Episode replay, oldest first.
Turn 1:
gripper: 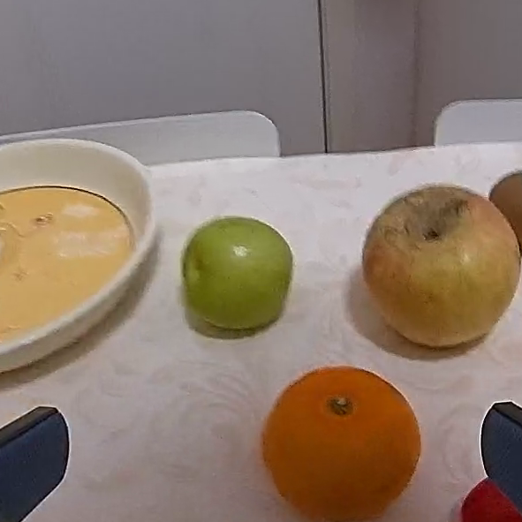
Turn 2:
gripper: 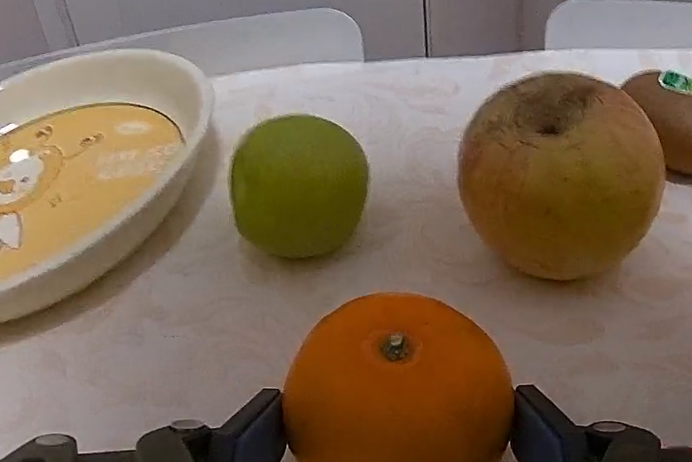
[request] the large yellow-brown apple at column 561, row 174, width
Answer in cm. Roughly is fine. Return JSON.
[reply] {"result_cm": 7}
